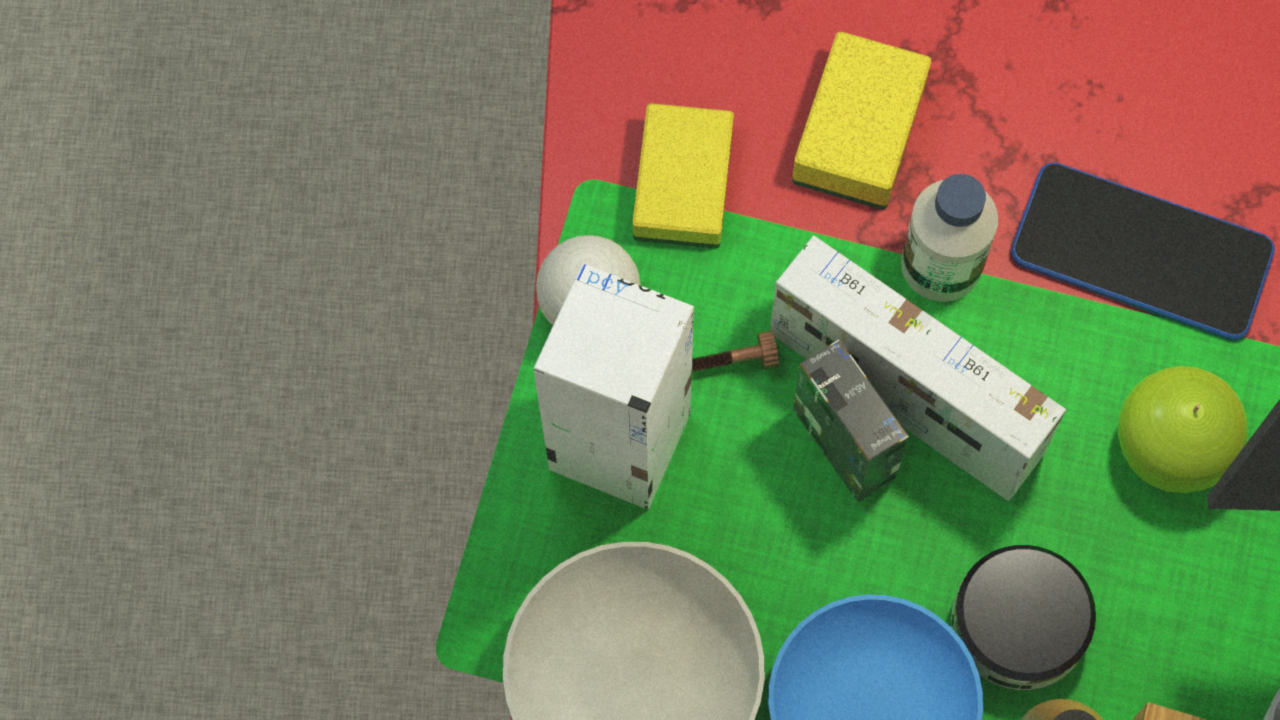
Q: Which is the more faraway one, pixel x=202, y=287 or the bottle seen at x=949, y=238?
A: pixel x=202, y=287
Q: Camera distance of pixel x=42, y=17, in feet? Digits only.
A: 8.8
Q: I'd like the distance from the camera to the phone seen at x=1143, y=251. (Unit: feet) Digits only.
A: 5.1
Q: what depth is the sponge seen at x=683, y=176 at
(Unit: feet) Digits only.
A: 5.1
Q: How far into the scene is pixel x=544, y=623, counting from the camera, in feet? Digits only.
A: 4.8
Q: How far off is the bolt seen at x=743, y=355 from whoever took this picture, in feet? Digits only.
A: 5.0
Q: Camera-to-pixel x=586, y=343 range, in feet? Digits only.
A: 4.4
